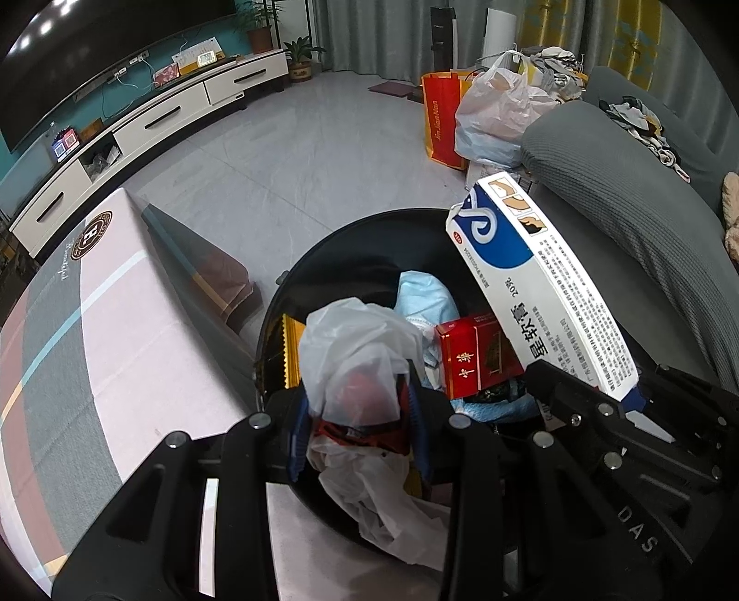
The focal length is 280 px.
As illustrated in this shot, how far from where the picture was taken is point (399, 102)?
1323mm

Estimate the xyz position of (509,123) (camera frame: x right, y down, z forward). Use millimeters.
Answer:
(395, -451, 560)

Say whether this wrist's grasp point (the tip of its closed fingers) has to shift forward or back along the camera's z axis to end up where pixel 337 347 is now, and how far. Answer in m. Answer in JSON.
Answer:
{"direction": "back", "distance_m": 0.038}

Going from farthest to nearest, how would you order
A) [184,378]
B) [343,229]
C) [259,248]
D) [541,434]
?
[259,248]
[343,229]
[184,378]
[541,434]

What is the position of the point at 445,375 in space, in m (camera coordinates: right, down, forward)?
(0.063, 0.057, 0.193)

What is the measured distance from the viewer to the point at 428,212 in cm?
19.4

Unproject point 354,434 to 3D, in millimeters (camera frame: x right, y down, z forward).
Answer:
(-1, 42, 79)

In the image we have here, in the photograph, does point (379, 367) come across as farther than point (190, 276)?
No

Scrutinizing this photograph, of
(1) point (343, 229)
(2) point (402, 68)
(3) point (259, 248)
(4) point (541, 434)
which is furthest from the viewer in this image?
(2) point (402, 68)

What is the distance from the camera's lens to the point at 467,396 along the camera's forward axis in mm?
207

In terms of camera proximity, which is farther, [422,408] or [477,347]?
[477,347]

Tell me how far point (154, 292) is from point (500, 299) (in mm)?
234

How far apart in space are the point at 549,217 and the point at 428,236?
0.47 meters

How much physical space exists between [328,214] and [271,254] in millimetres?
209

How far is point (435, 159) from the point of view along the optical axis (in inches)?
37.55

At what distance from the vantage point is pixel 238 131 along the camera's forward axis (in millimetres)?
1234

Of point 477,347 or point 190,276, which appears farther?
point 190,276

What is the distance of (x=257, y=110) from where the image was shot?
138.1cm

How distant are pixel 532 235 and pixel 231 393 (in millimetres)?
178

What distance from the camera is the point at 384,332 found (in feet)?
0.33

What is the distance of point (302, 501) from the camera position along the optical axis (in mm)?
97

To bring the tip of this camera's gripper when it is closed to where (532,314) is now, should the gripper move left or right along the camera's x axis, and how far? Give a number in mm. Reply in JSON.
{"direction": "right", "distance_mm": 81}

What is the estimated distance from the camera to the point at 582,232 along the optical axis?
0.43 meters

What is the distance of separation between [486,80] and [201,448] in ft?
2.69

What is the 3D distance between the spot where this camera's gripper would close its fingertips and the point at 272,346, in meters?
0.05

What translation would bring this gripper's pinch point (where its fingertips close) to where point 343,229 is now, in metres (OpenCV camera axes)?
(-0.009, -0.079, 0.051)

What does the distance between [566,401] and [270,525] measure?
0.475 feet
